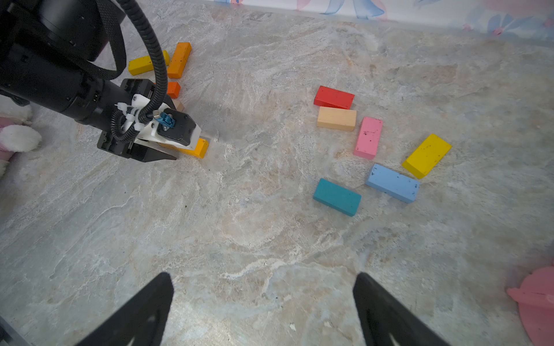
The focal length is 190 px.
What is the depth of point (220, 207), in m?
0.309
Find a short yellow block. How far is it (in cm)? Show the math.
Pixel: (424, 159)
Edges: (411, 172), (441, 139)
Span in the image = sqrt((441 - 411)**2 + (172 - 139)**2) = 45 px
Real span ~ 6.5 cm
Distance = focal length * real span / span in the image = 190 * 6.5 / 45 = 27.4 cm
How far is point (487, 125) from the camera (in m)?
0.295
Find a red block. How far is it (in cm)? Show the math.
Pixel: (329, 97)
Edges: (316, 94), (351, 104)
Span in the image = sqrt((351 - 316)**2 + (104 - 94)**2) = 36 px
Real span ~ 6.1 cm
Distance = focal length * real span / span in the image = 190 * 6.1 / 36 = 32.2 cm
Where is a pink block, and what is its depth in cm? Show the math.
Pixel: (372, 125)
Edges: (363, 157), (374, 118)
Span in the image = sqrt((374 - 363)**2 + (157 - 118)**2) = 41 px
Real span ~ 6.4 cm
Distance = focal length * real span / span in the image = 190 * 6.4 / 41 = 29.7 cm
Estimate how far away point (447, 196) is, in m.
0.269
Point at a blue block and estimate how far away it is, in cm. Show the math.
Pixel: (337, 197)
Edges: (332, 207), (342, 186)
Span in the image = sqrt((342 - 332)**2 + (207 - 186)**2) = 23 px
Real span ~ 3.2 cm
Distance = focal length * real span / span in the image = 190 * 3.2 / 23 = 26.4 cm
